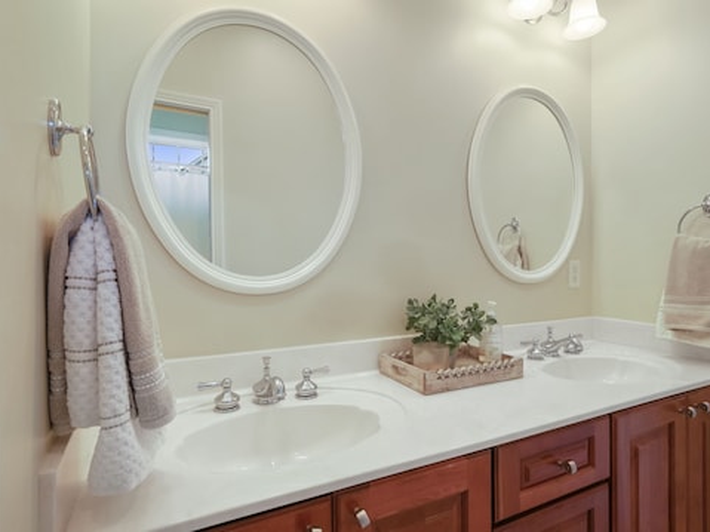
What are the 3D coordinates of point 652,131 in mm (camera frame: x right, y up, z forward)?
(1152, 520, 1574)

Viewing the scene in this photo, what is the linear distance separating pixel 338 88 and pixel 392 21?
328mm

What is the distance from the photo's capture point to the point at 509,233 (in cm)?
164

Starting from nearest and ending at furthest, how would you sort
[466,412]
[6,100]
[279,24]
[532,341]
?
[6,100]
[466,412]
[279,24]
[532,341]

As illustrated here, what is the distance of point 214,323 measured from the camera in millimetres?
1166

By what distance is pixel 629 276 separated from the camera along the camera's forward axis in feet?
5.49

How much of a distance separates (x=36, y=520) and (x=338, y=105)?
117 centimetres

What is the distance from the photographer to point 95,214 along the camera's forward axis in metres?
0.63

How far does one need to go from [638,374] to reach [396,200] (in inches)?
41.6

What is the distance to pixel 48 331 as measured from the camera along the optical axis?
0.60 meters

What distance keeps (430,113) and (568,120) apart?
704mm

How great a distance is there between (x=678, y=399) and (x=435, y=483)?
0.84 meters

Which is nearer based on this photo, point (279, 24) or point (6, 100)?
point (6, 100)

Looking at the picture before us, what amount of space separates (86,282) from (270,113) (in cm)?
80

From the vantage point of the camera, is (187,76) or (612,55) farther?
(612,55)

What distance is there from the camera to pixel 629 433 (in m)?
1.06

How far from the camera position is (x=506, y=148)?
1.62m

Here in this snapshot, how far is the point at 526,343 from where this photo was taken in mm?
1638

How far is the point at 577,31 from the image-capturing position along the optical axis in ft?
5.26

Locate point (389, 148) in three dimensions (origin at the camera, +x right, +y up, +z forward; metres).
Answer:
(0.12, 0.38, 1.39)

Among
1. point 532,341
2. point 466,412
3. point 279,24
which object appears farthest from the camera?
point 532,341

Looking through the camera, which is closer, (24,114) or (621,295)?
(24,114)

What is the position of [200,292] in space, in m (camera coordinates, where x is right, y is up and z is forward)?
(-0.41, -0.07, 1.15)
